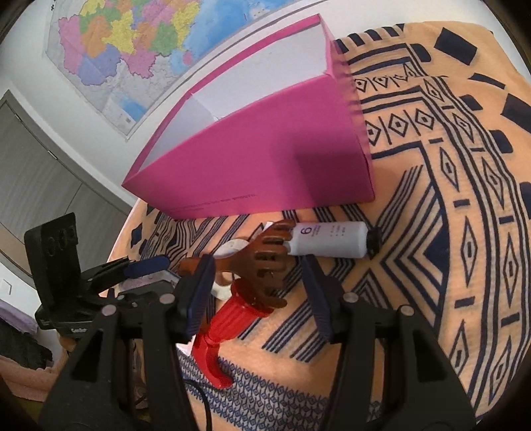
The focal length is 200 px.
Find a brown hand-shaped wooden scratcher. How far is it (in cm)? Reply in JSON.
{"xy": [269, 262], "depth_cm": 13.3}
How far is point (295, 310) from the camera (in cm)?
13.0
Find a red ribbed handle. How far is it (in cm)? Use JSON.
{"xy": [232, 322], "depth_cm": 12.8}
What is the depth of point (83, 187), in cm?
103.4
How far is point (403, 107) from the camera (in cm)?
16.2
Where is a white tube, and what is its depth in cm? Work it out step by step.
Pixel: (329, 242)
Edge pixels: (329, 257), (330, 222)
Size in the image = sqrt((330 - 329)^2 + (257 - 222)^2) = 35 px
Actual size ≈ 2.3 cm
Depth = focal length * actual size / size in the image = 200 * 2.3 / 35 = 13.1 cm
